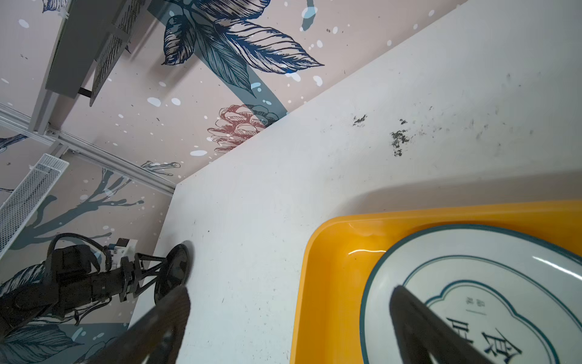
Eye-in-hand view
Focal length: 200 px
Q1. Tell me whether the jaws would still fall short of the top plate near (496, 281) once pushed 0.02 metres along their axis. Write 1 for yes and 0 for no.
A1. 1

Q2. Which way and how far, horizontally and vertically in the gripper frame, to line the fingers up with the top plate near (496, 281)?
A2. right by 0.171 metres / down by 0.058 metres

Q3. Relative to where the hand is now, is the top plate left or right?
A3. right

